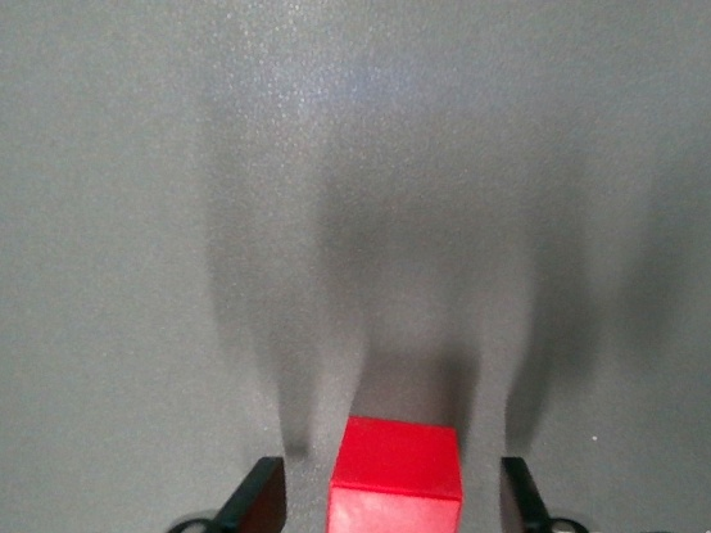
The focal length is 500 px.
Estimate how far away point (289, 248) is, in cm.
14.3
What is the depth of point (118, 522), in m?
0.168
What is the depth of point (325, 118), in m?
0.134
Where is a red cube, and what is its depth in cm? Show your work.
Location: (394, 497)
Edges: (329, 501), (458, 515)
Apparent span = sqrt((458 - 329)^2 + (515 - 501)^2) = 130 px
Physical span ≈ 3.3 cm
Distance from the camera = focal length * physical span / apparent span = 500 * 3.3 / 130 = 12.7 cm
